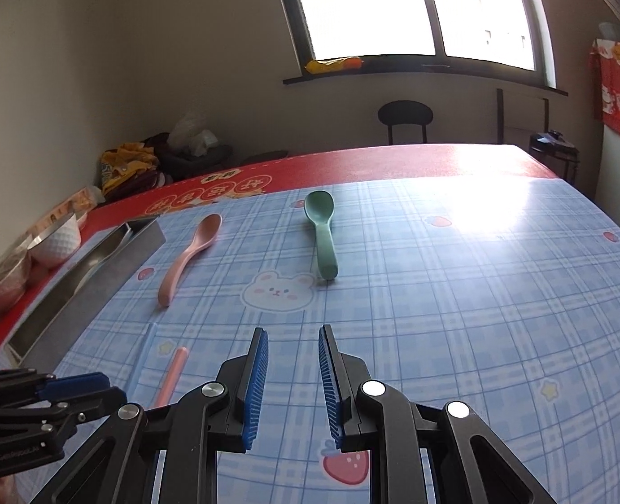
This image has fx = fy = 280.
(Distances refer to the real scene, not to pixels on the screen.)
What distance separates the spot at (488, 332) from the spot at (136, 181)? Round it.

It's about 1.02 metres.

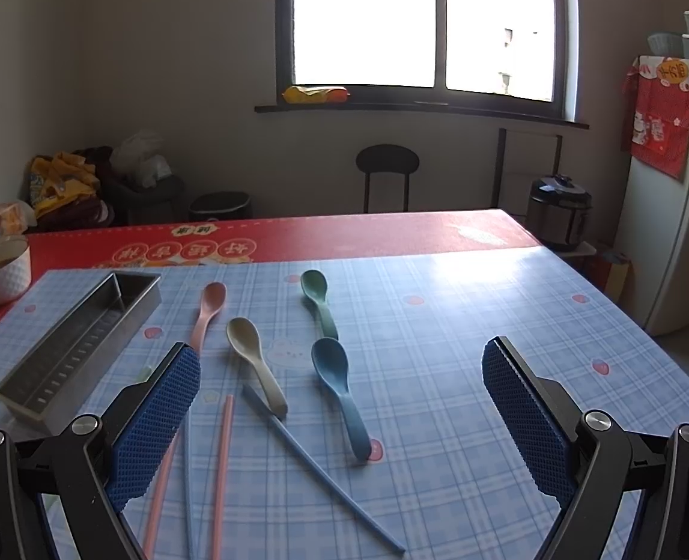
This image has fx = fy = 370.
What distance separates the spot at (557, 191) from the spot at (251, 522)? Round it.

It's about 1.43 metres.

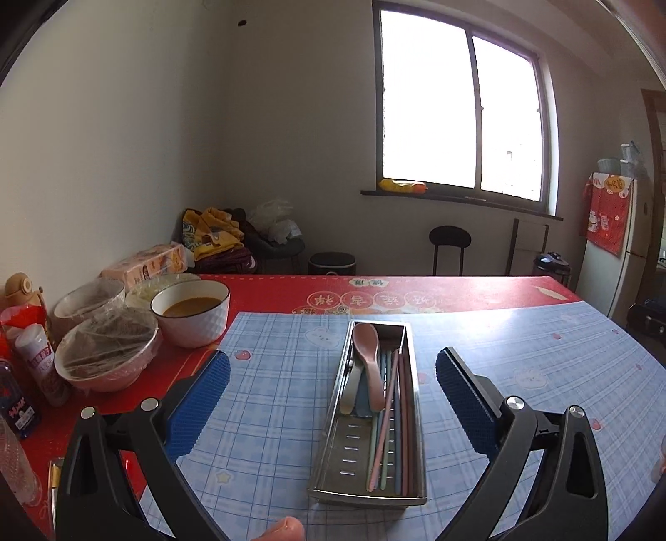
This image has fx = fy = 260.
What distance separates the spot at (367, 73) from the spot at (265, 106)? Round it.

It's about 0.59 metres.

